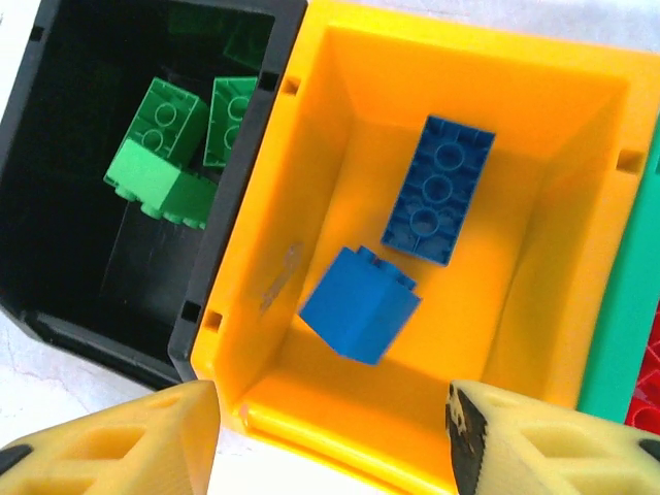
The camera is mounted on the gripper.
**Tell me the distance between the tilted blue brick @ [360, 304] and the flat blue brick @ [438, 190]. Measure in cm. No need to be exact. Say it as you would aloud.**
Seven centimetres

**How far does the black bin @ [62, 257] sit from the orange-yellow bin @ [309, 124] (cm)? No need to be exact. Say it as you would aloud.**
Fifteen centimetres

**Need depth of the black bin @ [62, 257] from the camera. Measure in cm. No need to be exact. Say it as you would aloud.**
Twenty-one centimetres

